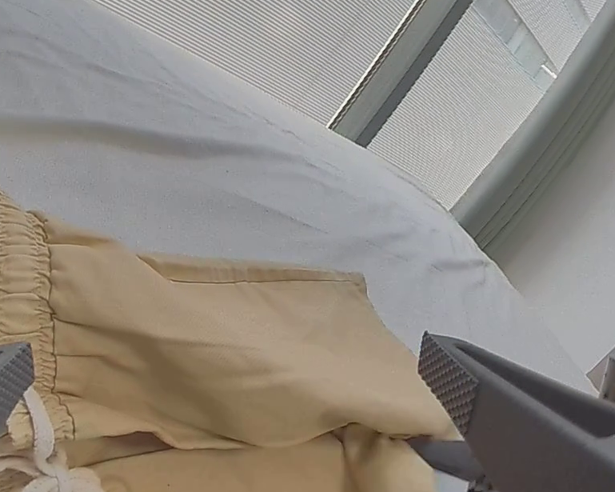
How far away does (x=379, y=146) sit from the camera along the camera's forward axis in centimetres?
156.3

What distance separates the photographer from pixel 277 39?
4.005 feet

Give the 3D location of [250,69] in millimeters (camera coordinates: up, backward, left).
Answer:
(568, -1253, 173)

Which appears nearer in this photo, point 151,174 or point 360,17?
point 151,174

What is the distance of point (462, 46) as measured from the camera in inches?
55.63

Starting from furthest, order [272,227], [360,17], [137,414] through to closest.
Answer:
[360,17] > [272,227] > [137,414]

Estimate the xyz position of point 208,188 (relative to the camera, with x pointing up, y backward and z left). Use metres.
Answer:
(0.068, -0.489, 0.119)

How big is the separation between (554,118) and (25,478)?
6.847ft

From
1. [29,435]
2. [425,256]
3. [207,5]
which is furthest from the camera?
[207,5]

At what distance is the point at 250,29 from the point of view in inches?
45.64

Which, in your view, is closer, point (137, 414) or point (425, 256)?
point (137, 414)

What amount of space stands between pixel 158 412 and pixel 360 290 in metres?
0.382

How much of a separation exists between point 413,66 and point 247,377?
4.581 ft

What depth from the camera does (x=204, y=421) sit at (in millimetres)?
203

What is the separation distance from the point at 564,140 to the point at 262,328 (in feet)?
6.468

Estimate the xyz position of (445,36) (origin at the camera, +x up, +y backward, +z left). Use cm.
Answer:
(69.8, -132.2, -50.9)

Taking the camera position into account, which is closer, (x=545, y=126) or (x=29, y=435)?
(x=29, y=435)

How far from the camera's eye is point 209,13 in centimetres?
107.1

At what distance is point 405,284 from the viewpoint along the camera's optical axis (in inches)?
26.87

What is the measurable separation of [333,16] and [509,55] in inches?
31.69

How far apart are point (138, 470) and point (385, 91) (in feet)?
4.663

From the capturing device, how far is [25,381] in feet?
0.279

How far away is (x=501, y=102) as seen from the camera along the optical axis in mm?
1687
